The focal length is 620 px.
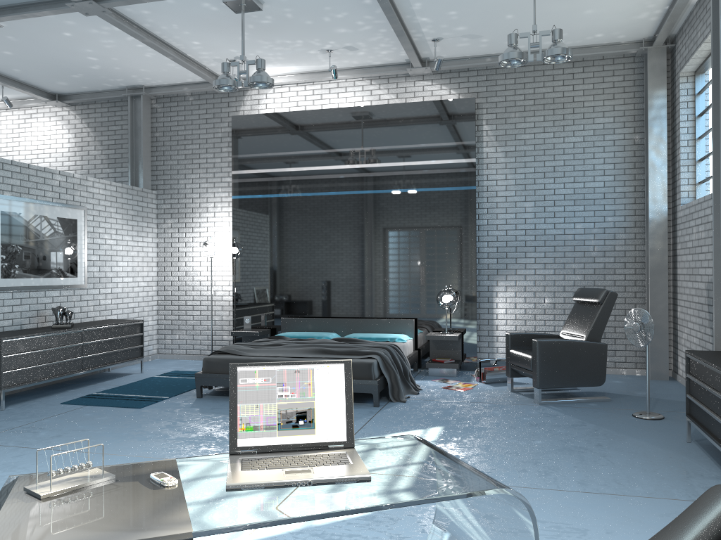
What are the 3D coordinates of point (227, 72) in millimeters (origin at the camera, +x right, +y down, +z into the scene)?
(-1335, -1976, 6248)

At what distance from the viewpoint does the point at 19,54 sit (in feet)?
25.4

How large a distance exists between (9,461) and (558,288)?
6.14m

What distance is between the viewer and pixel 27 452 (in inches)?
176

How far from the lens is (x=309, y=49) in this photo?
25.0 ft

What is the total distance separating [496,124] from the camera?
26.4ft

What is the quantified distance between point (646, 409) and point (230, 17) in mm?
5640

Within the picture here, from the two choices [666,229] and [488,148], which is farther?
[488,148]

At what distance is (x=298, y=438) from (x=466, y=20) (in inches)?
236

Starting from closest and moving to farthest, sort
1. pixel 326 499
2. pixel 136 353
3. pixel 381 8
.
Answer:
1. pixel 326 499
2. pixel 381 8
3. pixel 136 353

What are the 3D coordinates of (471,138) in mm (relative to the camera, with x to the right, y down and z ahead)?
(1415, -1685, 7968)

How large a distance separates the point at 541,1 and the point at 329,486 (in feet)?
19.7

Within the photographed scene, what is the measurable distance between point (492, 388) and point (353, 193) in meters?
3.20

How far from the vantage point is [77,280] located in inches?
300

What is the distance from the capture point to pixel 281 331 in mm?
8478

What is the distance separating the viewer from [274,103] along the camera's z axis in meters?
8.82

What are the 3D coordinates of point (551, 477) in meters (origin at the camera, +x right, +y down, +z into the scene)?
(1.19, 1.29, 3.87)

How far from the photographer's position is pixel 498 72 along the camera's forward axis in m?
8.03

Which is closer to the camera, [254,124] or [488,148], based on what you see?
[488,148]

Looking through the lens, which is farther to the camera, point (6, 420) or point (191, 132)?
point (191, 132)

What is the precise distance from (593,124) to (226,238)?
5174 mm

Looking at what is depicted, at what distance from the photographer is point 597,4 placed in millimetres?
6380

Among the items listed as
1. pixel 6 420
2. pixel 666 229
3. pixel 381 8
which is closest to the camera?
pixel 6 420
